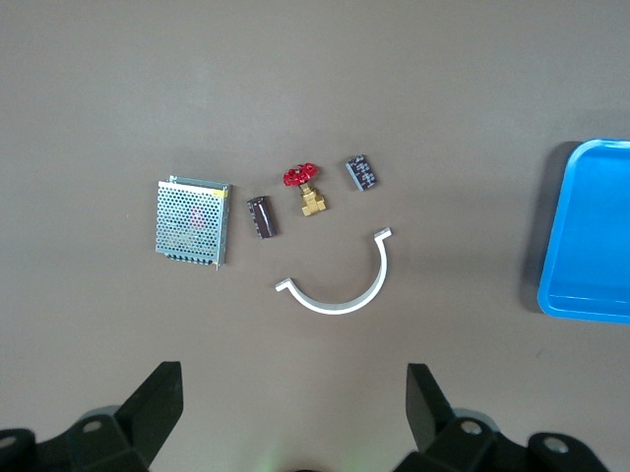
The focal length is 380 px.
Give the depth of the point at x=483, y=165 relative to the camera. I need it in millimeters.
560 mm.
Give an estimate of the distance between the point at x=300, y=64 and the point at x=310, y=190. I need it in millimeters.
180 mm.
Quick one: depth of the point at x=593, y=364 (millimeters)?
620 mm.
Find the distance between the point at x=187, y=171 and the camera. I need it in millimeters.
589 mm.
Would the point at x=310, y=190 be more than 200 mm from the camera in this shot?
Yes.
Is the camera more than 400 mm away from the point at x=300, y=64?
Yes.
